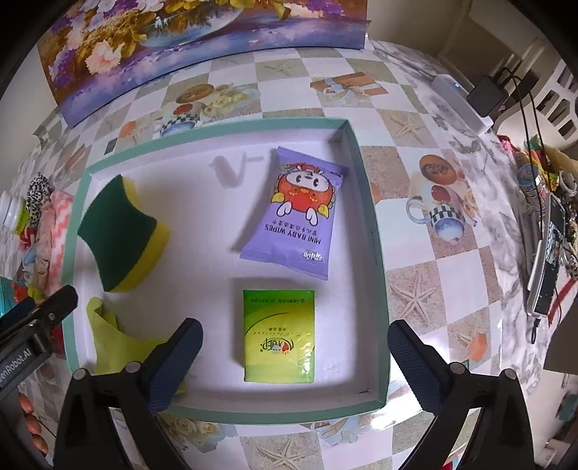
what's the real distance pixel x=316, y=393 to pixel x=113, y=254 195 mm
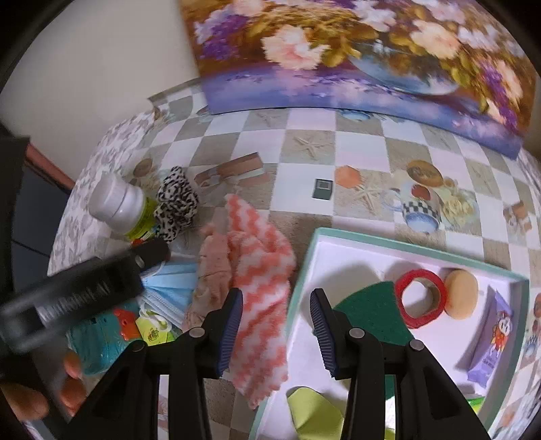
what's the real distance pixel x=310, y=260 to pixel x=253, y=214 75 mm
